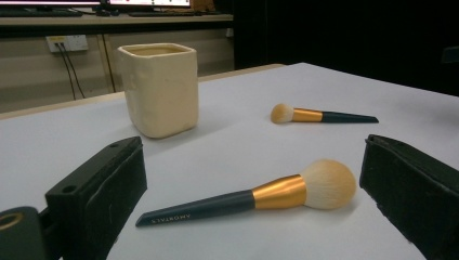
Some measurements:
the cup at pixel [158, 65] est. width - 0.093 meters
